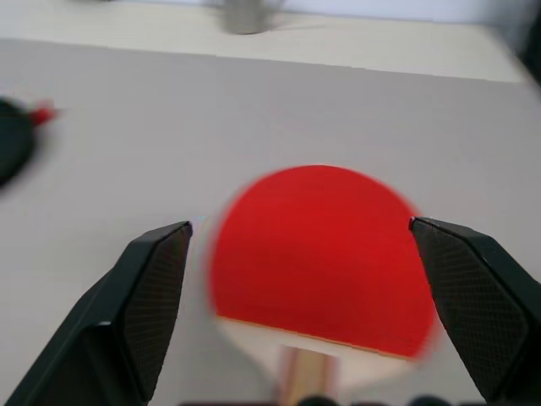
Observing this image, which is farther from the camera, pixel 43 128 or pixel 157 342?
pixel 43 128

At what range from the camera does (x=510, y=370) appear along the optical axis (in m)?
0.062

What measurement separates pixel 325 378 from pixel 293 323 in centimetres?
3.3

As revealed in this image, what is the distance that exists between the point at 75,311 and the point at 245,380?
0.487 ft

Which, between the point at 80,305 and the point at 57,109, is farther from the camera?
the point at 57,109

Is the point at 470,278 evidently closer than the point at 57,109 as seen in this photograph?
Yes

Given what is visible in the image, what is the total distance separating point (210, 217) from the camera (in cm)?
26.4

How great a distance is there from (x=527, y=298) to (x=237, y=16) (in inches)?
21.07

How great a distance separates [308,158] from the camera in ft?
1.041

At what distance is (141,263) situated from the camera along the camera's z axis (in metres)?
0.071

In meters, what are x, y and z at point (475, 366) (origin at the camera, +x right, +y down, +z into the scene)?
(0.046, 0.036, 0.073)

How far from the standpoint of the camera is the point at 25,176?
0.915 ft

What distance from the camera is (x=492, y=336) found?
6.7cm

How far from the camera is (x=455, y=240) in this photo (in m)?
0.081

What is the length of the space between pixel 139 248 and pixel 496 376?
0.260 ft

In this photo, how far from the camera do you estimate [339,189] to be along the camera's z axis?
0.890ft

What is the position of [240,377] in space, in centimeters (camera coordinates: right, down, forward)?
(-1.5, 9.8, 18.6)

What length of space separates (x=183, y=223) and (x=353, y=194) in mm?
193

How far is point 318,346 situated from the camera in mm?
188

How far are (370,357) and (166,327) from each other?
0.147 meters

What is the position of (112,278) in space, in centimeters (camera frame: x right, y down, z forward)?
(-3.1, 1.5, 6.7)
